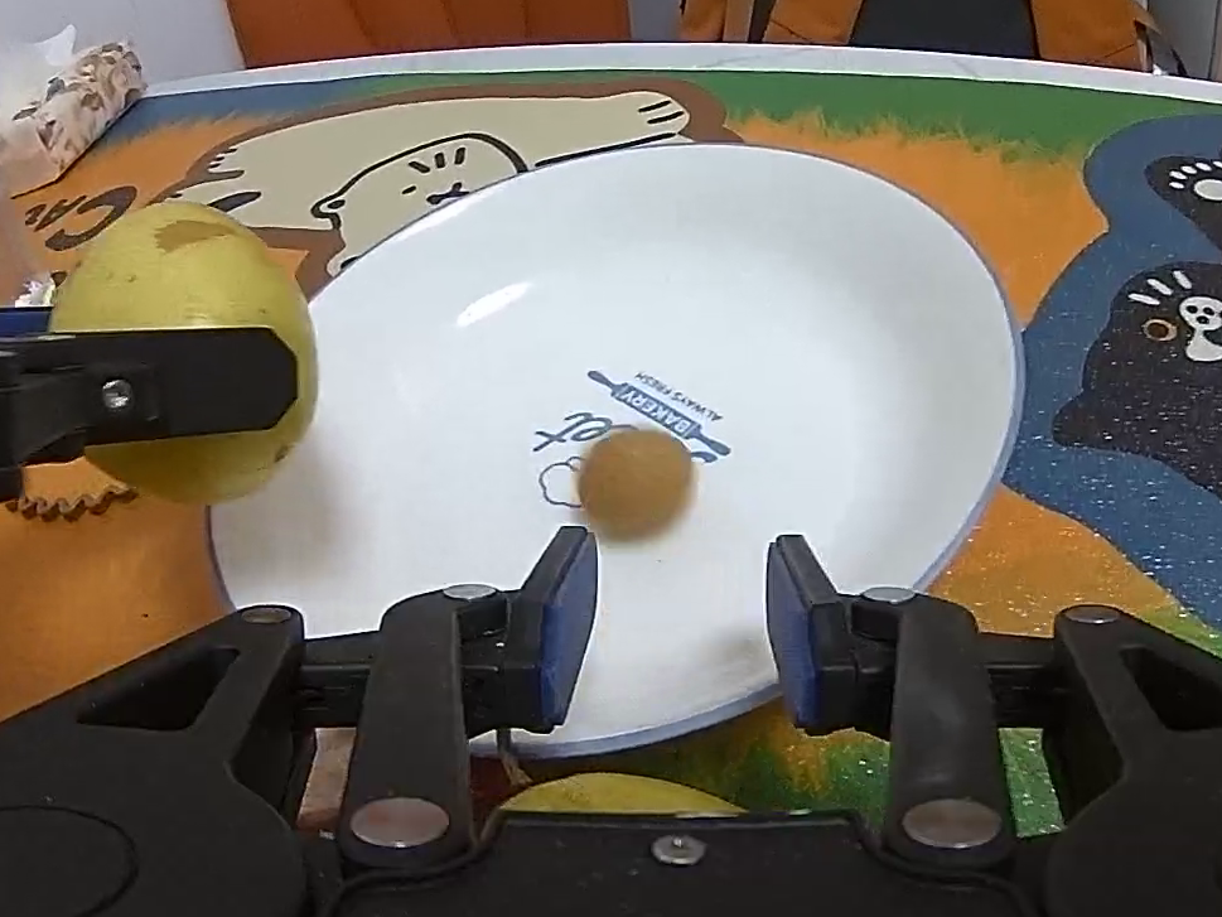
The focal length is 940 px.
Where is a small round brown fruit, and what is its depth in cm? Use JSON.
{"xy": [633, 474], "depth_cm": 22.5}
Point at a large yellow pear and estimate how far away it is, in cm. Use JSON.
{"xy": [170, 264], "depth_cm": 16.4}
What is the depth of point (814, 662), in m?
0.099
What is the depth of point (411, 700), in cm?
7.4
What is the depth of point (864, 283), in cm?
25.7
